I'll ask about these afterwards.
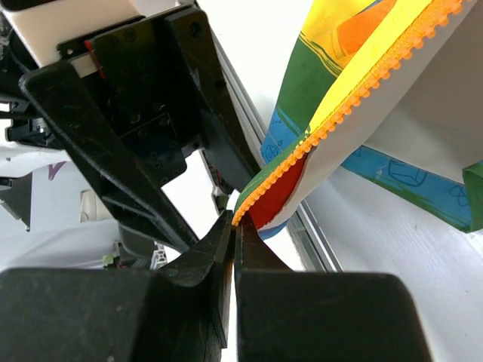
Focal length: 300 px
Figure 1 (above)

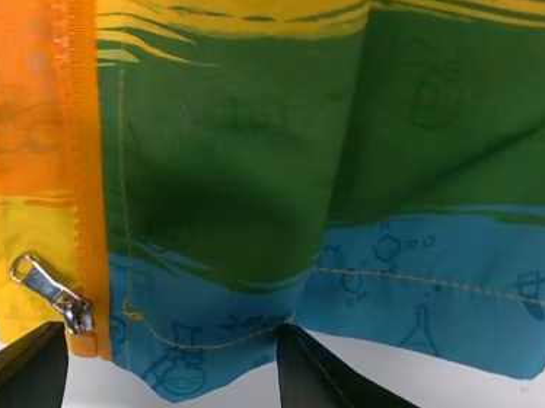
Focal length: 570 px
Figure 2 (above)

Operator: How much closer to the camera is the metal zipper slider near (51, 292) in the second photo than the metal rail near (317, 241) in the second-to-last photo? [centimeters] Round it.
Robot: 11 centimetres.
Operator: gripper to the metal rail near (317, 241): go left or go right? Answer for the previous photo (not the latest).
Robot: Right.
